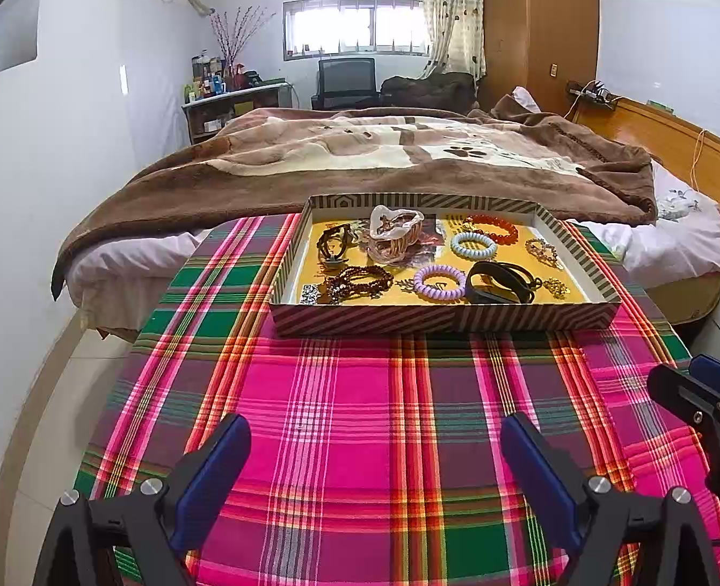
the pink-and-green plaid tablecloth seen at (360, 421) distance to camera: 209mm
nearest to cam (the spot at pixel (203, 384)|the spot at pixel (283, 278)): the spot at pixel (203, 384)
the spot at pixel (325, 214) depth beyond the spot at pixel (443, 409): 230mm
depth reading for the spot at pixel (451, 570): 126mm
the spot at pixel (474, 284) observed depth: 319mm
